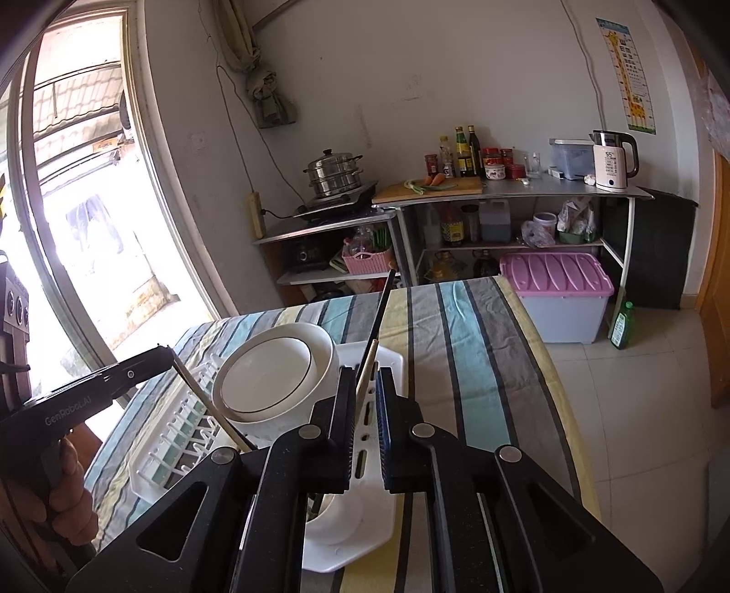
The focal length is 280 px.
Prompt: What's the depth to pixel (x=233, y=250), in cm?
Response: About 120 centimetres.

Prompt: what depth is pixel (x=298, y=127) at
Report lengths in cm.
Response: About 136 centimetres.

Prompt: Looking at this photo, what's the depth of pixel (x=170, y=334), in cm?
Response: About 235 centimetres.

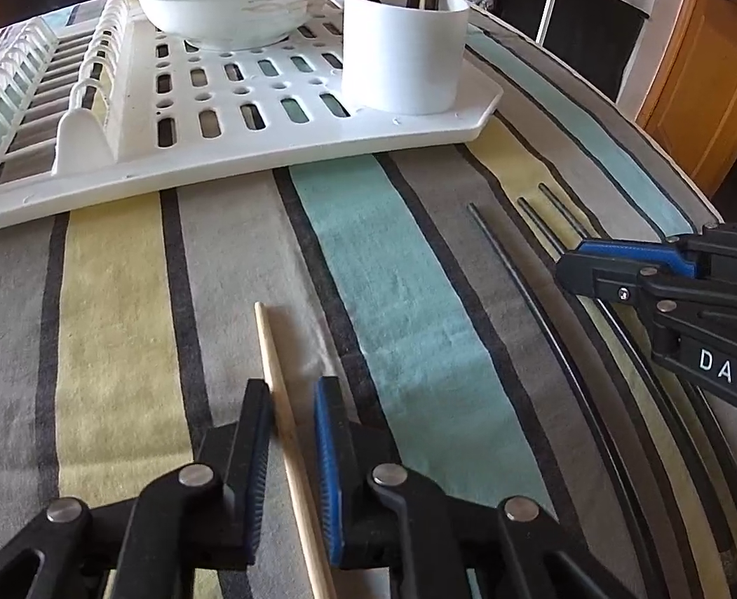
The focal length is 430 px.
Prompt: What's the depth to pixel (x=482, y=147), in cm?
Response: About 23 centimetres.

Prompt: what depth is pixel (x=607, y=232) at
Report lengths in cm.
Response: About 20 centimetres.

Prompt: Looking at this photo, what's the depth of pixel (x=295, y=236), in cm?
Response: About 17 centimetres.

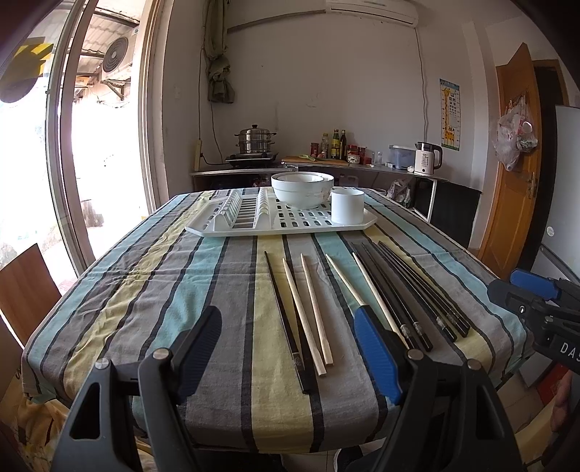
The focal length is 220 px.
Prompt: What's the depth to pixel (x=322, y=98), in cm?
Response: About 150 centimetres.

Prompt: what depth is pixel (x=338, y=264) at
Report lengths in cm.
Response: About 31 centimetres.

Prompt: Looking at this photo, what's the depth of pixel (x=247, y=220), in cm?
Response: About 46 centimetres.

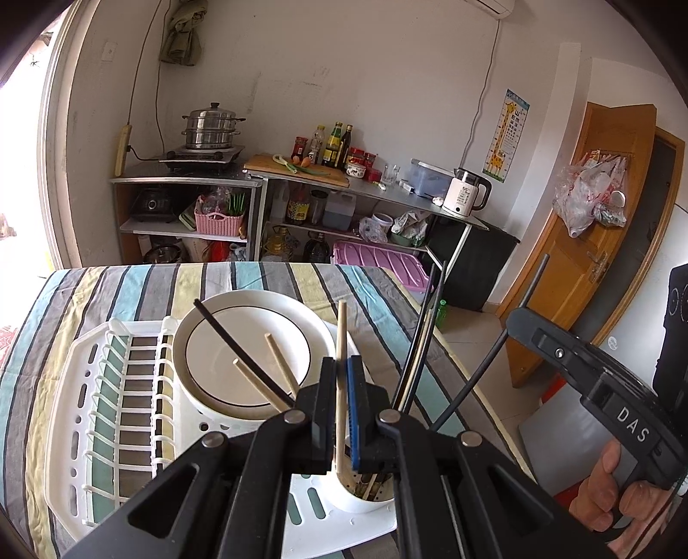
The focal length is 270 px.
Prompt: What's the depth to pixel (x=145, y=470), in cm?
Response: About 15 centimetres.

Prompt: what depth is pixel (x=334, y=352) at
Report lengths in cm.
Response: About 24 centimetres.

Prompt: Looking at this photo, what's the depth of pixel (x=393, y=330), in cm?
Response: About 41 centimetres.

